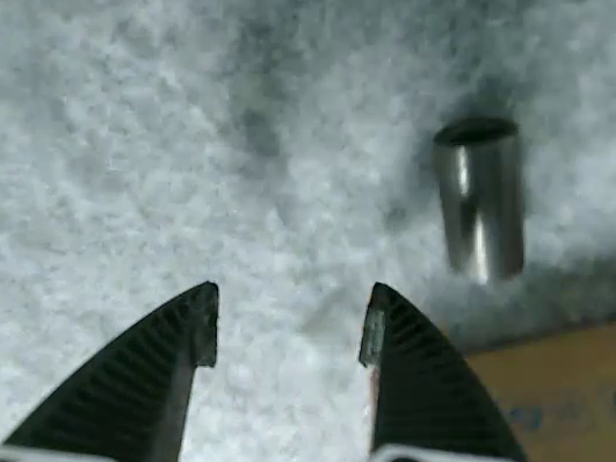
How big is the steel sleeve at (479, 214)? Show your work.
Physical size ≈ 4.1 cm
Edges: (475, 116), (482, 282)
Size in the image = √((482 - 475)² + (282 - 116)²) = 166 px
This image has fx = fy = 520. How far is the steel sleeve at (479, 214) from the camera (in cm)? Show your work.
Distance = focal length · physical size / size in the image = 520 · 4.1 / 166 = 12.8 cm
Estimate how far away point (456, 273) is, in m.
0.146
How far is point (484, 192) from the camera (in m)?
0.119
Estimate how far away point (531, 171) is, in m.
0.132
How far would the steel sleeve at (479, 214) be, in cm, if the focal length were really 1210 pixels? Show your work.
Distance = focal length · physical size / size in the image = 1210 · 4.1 / 166 = 29.9 cm
